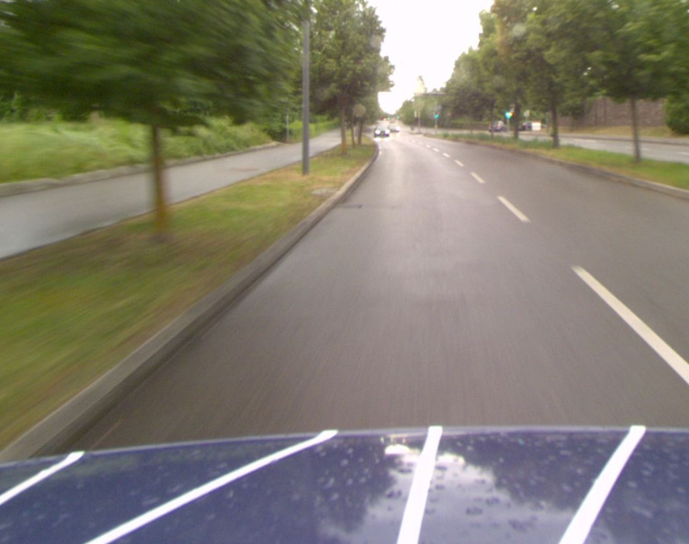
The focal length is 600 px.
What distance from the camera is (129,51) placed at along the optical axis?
5.77 metres

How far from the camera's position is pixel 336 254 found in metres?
8.22

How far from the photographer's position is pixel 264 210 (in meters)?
11.3

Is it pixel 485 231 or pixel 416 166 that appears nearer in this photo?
pixel 485 231

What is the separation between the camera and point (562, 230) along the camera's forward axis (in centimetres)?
846

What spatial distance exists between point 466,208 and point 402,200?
230cm

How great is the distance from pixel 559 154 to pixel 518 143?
8.62 m

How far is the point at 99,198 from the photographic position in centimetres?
1294

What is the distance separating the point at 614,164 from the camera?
632 inches

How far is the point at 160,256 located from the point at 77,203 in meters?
5.85

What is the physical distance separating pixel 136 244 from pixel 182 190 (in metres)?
6.27

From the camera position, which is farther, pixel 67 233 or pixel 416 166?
pixel 416 166

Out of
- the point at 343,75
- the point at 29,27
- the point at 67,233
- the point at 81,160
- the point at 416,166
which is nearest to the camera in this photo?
the point at 29,27

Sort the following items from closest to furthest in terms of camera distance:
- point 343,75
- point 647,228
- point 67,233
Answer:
point 647,228, point 67,233, point 343,75

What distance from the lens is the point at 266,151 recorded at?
3059 centimetres

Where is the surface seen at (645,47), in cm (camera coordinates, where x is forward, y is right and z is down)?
(1300, 739, -532)

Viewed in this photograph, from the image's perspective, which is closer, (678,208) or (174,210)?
(678,208)

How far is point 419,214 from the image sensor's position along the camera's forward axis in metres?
10.9

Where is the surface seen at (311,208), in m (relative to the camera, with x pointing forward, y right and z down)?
(11.69, -0.57, -1.23)

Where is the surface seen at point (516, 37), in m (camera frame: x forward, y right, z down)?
(22.67, 7.11, -9.48)

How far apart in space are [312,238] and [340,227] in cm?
112

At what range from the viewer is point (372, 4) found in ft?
81.5

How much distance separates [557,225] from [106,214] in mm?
7493
